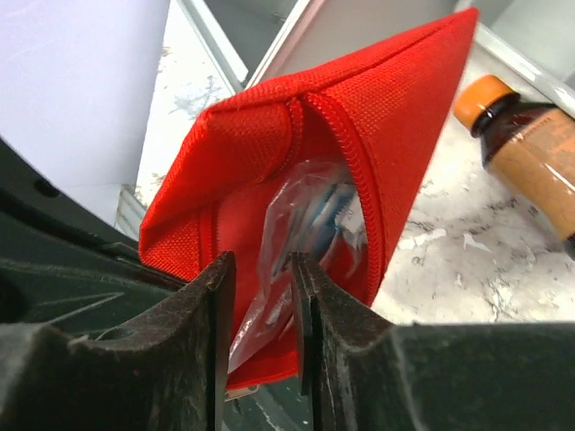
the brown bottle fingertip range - 5.3 inches.
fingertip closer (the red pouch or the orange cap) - The red pouch.
